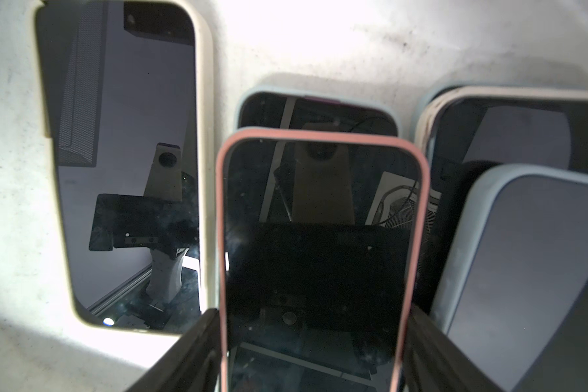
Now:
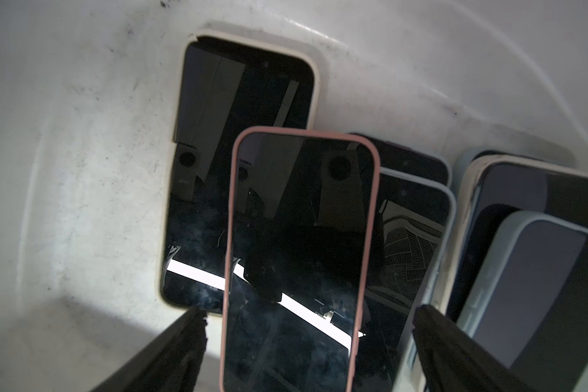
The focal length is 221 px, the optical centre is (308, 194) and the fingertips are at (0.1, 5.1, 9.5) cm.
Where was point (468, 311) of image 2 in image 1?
[435, 311]
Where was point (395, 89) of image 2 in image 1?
[315, 25]
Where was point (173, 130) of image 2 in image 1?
[44, 122]
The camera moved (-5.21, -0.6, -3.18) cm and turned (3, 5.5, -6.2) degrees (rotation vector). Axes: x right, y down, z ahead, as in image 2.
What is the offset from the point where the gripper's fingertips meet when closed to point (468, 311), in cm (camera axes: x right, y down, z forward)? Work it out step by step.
Same point in image 1: (435, 311)
Lens distortion: small
Without the rotation = (435, 311) rotated by (-3, -5.5, 6.2) degrees = (398, 332)
Disparity in x = 398 − 468 = -70 px
Pixels from centre = 398 − 308 = 90 px
Depth = (focal length × move right − pixels from centre × move ahead) / disparity = (221 × (-5.21) − 90 × (-3.18)) / (-70) = (-1151.41 − (-286.2)) / (-70) = -865.21 / (-70) = 12.4 cm
Right of the camera ≈ 9.0 cm
Down from the camera ≈ 6.1 cm
Offset = (right, down, depth) − fingertips = (9.0, 6.1, 12.4) − (0.1, 5.1, 9.5) = (8.9, 1.0, 2.9) cm
Between the fingers? no
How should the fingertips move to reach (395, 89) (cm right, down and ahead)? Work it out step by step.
Same point in image 1: (315, 25)
Lens distortion: small
Without the rotation = (315, 25) rotated by (-3, -5.5, 6.2) degrees = (311, 44)
Disparity in x = 311 − 395 = -84 px
Pixels from centre = 311 − 308 = 3 px
Depth = (focal length × move right − pixels from centre × move ahead) / disparity = (221 × (-5.21) − 3 × (-3.18)) / (-84) = (-1151.41 − (-9.54)) / (-84) = -1141.87 / (-84) = 13.6 cm
Right of the camera ≈ 5.3 cm
Down from the camera ≈ -6.0 cm
Offset = (right, down, depth) − fingertips = (5.3, -6.0, 13.6) − (0.1, 5.1, 9.5) = (5.2, -11.1, 4.1) cm
Between the fingers? no
